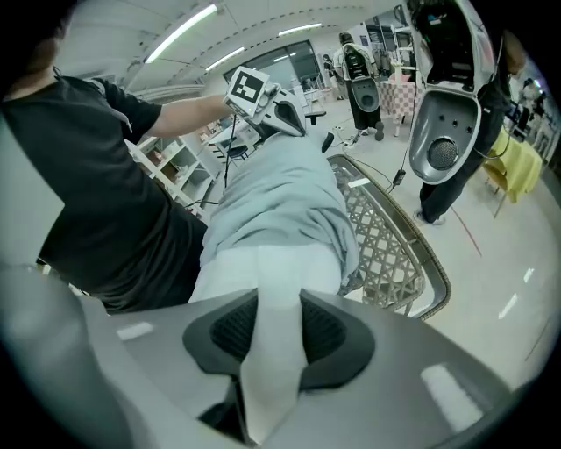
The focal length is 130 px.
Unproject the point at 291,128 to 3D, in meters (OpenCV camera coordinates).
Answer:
(0.027, -0.226, 0.268)

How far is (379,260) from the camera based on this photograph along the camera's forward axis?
0.891 ft

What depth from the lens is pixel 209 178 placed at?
2.591 m

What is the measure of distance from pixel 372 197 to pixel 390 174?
4.161ft

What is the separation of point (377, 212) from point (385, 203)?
0.046m

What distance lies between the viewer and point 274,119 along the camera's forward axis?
0.829ft

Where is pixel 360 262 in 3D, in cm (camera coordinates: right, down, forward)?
(20.2, 9.4, 29.3)

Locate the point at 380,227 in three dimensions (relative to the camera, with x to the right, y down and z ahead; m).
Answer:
(0.275, 0.007, 0.309)

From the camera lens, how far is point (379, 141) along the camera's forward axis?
147.1 centimetres

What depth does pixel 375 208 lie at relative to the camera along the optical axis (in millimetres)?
343

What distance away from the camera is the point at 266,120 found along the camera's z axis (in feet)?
0.825

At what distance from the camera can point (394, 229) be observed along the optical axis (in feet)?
0.947

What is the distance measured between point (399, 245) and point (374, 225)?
8.4 cm

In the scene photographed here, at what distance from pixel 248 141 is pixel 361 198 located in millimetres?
1556

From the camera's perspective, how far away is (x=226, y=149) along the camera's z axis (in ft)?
6.286

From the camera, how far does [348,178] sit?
446mm

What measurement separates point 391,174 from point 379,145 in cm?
70.0
